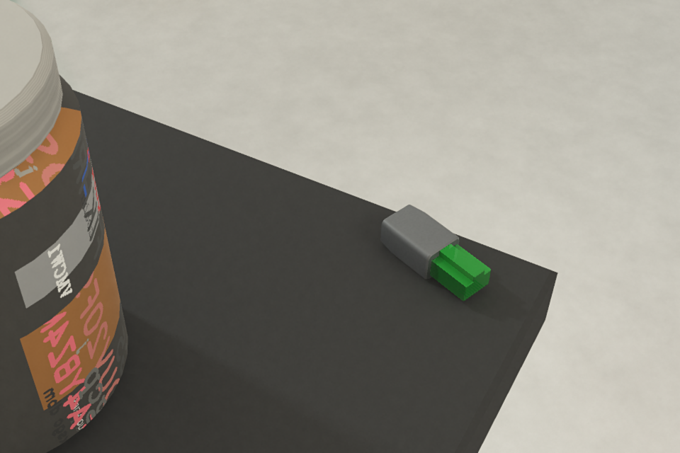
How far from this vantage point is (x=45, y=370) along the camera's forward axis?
0.23 m

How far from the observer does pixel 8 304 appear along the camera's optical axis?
20.9 cm

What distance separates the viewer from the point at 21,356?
0.725 feet

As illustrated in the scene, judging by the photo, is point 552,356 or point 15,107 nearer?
point 15,107

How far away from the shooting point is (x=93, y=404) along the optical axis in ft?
0.83

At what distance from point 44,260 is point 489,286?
0.478ft

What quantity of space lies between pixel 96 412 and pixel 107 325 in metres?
0.03

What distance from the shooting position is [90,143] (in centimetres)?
34.9

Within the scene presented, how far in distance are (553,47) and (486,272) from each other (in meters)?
1.65

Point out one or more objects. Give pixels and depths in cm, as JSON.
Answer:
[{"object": "plug", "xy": [433, 251], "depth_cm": 29.6}]

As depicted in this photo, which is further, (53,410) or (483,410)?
(483,410)

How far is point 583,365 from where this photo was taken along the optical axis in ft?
4.24

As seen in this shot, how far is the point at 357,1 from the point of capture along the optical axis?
6.464ft

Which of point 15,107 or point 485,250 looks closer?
point 15,107

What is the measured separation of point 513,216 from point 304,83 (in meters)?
0.49

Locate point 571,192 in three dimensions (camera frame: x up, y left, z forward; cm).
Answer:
(5.5, -38.0, 154.9)

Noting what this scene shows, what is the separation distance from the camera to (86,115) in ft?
1.18

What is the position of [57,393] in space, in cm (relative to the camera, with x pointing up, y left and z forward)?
(-4.2, 7.1, 23.7)
